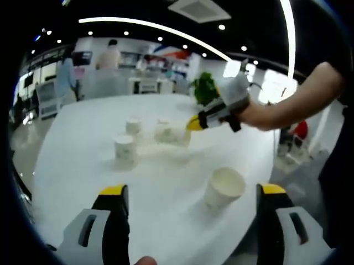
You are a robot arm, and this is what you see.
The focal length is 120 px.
> In this image, which is closer: the upright cup @ (223, 187) or the spot at (134, 161)?
upright cup @ (223, 187)
> Estimate depth: the green plant @ (205, 88). Report lengths in centimetres. Leave out the unit.
76.1
> Let me know the depth of the spot at (191, 78). Report lengths in centimetres. Leave out the unit.
578.5
